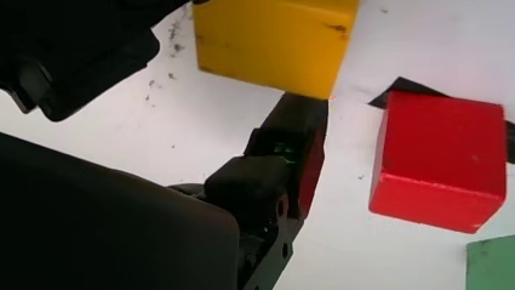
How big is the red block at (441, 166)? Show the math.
Actual size ~ 6.0 cm
Edge pixels: (431, 224), (454, 99)
Size in pixels = sqrt((454 - 431)**2 + (224 - 99)**2) = 127 px
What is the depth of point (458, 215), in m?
0.212
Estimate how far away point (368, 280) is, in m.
0.473
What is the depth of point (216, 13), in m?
0.151
